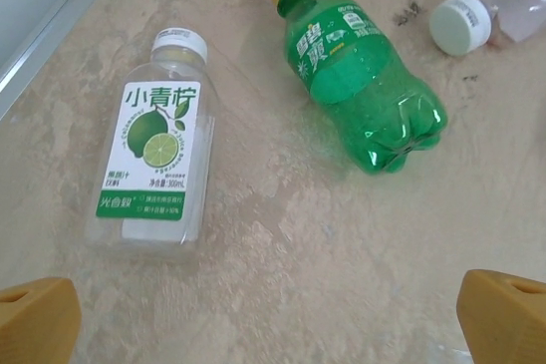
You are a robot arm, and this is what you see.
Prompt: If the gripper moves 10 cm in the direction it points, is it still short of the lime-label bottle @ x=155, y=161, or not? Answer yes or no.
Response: yes

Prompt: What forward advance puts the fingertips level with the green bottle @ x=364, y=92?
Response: 14.8 cm

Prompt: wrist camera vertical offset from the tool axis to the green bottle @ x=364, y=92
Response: up 0.2 cm

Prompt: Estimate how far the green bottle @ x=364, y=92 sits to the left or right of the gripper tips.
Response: right 5.8 cm

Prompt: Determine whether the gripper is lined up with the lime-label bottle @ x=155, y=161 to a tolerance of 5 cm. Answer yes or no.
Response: no

